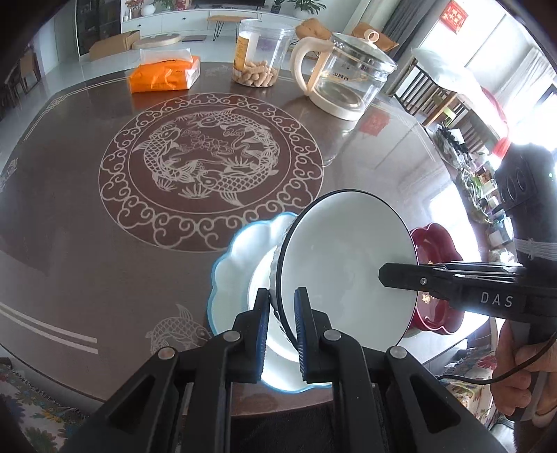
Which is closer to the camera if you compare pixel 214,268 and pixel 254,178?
Pixel 214,268.
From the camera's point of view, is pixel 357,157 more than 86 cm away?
No.
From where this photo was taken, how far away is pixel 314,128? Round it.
About 37 cm.
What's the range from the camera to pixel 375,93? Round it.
About 36 cm.
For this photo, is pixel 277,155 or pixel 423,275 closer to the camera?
Pixel 423,275.
